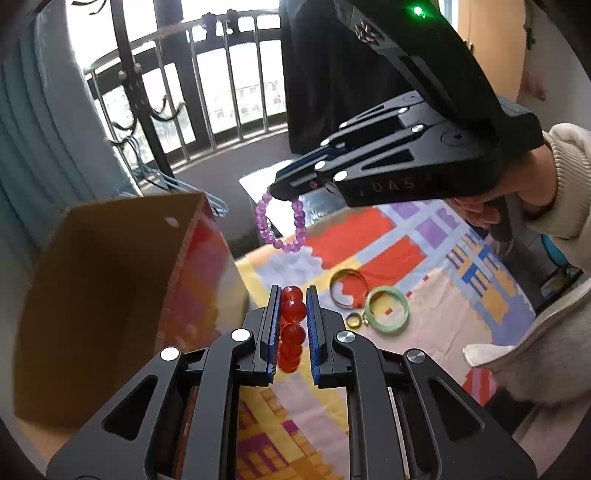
[INFO] true distance the spot at 221,357 to the spot at 229,108 (inches): 38.9
[INFO] proximity winner the spot at 229,108 vs the spot at 221,357: spot at 221,357
[INFO] closer to camera (the spot at 303,96 vs the spot at 340,417): spot at 340,417
[INFO] Euclidean the spot at 276,154–the spot at 340,417 (inches): 39.8
[INFO] the spot at 276,154 z distance from camera (inches): 39.5
[INFO] straight-line distance the spot at 400,392 to the spot at 303,96 (inches): 36.2
